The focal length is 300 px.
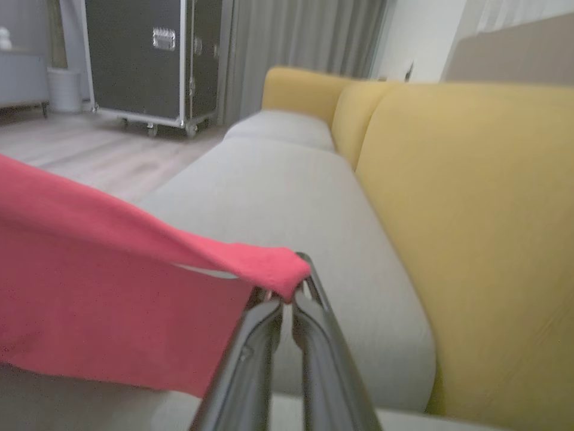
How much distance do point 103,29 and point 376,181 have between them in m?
2.176

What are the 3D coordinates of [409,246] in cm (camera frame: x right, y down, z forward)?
(24.8, 6.4, 59.5)

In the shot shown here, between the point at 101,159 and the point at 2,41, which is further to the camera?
the point at 2,41

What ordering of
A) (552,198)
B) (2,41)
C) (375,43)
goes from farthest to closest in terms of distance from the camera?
(375,43)
(2,41)
(552,198)

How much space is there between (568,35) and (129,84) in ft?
7.735

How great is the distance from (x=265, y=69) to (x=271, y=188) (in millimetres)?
2747

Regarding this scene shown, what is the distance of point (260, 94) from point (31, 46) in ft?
6.445

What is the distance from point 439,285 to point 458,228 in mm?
94

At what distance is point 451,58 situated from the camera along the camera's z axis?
4.365 ft

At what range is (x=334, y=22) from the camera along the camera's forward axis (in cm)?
288.1

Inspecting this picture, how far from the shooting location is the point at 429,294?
48.1cm

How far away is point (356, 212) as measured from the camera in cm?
70.0

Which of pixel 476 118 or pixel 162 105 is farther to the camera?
pixel 162 105

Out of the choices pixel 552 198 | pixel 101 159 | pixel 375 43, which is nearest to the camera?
pixel 552 198

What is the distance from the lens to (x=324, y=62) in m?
3.011

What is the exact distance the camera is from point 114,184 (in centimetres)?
144.8

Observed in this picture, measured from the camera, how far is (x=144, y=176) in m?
1.604

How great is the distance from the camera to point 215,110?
9.889 feet

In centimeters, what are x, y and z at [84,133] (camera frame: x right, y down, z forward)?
(-146.3, -58.8, 213.7)

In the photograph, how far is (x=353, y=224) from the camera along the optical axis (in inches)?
24.69

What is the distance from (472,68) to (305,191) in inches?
36.76

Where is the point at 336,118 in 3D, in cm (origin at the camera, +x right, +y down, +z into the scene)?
(34.6, -67.5, 213.5)

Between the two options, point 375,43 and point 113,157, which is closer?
point 113,157
